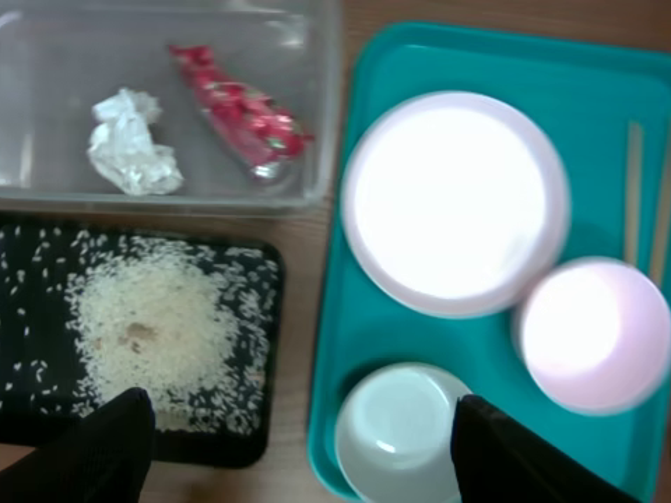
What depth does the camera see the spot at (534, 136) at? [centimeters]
38.5 cm
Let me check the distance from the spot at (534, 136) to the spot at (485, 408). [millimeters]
352 mm
